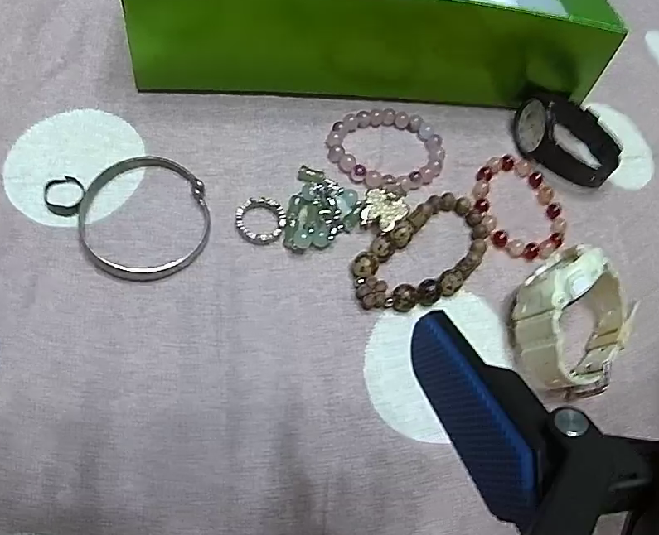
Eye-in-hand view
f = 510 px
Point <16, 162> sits 210 millimetres from the camera.
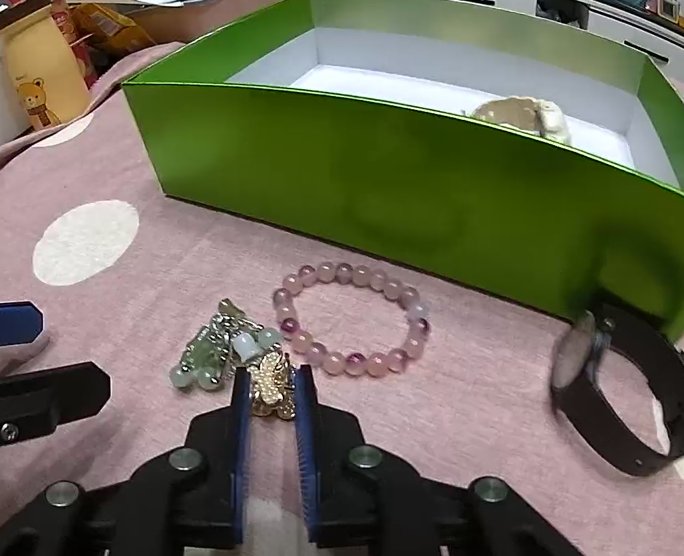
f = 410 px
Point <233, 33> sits 221 millimetres from the camera.
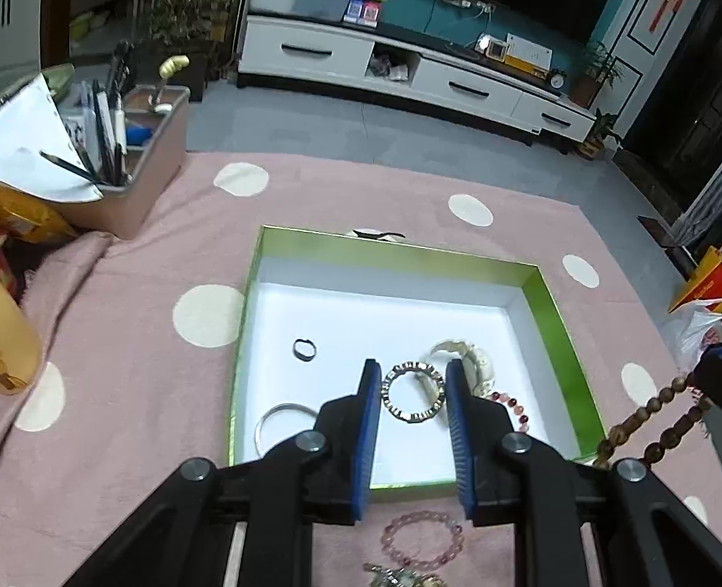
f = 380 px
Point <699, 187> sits 1883 millimetres from the camera.
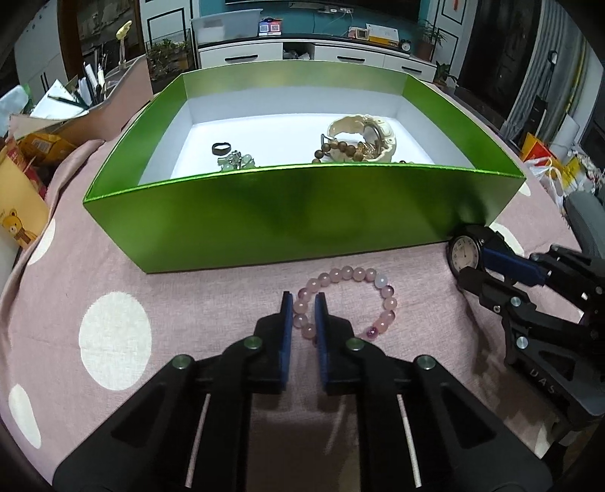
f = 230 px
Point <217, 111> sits 233 millimetres from the camera.
